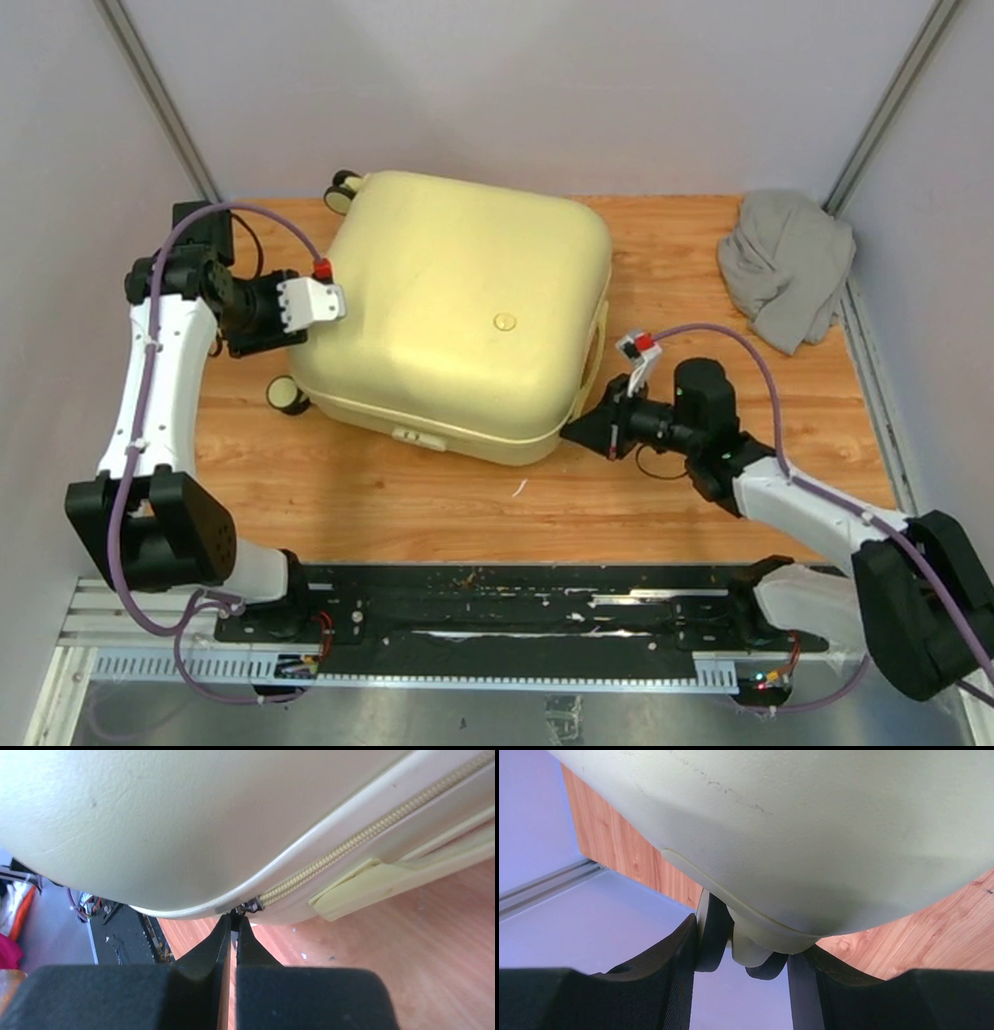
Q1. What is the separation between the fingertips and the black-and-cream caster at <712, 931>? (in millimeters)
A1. 36 mm

